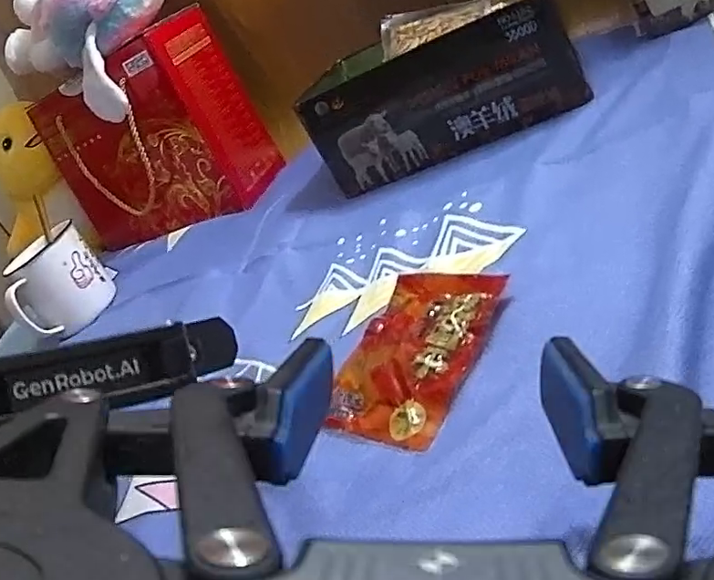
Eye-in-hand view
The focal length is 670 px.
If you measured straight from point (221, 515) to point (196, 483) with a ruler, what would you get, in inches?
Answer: Close to 0.3 in.
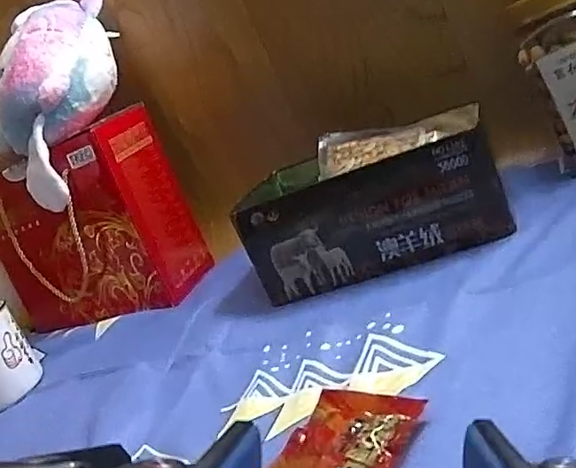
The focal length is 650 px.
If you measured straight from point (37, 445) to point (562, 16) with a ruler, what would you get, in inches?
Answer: Close to 21.2 in.
